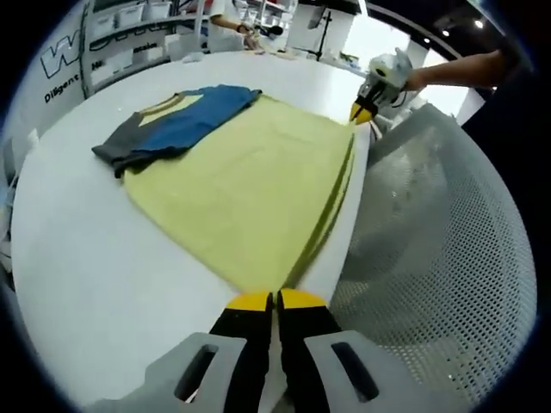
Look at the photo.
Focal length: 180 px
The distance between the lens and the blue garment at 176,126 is 24.1 centimeters.
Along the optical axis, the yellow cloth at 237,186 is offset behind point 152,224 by 4.7 centimeters.
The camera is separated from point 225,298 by 12.5 centimeters.
